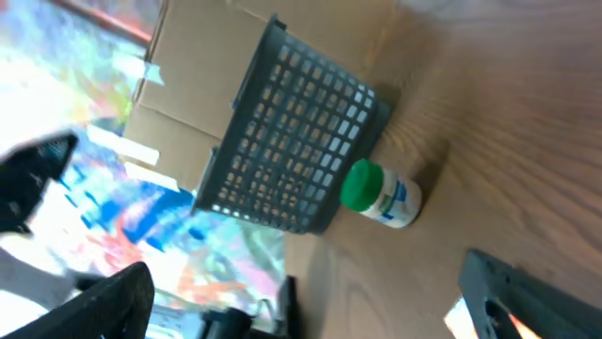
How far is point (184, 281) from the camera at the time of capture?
114.6 centimetres

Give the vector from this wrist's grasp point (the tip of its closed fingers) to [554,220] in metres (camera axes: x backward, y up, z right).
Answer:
(-0.126, -0.004, 0.187)

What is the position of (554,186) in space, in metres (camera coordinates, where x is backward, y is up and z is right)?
(-0.230, -0.014, 0.196)

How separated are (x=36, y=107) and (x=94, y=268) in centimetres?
58.4

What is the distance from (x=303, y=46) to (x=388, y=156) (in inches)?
9.48

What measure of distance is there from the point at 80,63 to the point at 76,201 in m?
0.457

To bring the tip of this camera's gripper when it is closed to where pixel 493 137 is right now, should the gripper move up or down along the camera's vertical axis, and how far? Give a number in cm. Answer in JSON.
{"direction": "up", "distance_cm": 6.7}

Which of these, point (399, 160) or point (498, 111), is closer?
point (498, 111)

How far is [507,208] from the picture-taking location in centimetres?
26.1

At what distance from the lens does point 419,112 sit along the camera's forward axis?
482mm

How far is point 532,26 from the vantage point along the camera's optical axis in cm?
31.9

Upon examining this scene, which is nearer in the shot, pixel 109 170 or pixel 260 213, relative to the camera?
pixel 260 213

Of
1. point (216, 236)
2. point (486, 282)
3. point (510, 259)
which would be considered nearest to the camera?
point (486, 282)

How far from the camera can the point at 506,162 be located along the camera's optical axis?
282 millimetres

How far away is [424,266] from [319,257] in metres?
0.321

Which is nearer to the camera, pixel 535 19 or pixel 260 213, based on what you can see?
pixel 535 19

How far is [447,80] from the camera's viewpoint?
438 mm

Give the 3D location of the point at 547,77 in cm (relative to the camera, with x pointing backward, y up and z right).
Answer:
(-27.6, 8.2, 22.8)

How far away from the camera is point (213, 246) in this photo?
1117 millimetres

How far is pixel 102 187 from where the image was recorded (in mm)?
1025

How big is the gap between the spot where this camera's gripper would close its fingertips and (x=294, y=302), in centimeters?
59.9

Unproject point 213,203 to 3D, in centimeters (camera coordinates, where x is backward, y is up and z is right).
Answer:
(-60.6, -7.1, -16.9)

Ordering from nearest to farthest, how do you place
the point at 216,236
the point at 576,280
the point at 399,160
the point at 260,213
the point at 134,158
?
the point at 576,280, the point at 399,160, the point at 260,213, the point at 134,158, the point at 216,236

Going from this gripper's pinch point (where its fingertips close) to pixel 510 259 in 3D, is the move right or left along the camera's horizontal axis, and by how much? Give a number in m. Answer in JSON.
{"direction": "right", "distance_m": 0.169}

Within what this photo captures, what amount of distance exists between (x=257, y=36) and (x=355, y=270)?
0.708m

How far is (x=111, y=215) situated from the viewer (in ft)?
3.465

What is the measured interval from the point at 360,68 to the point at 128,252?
1027mm
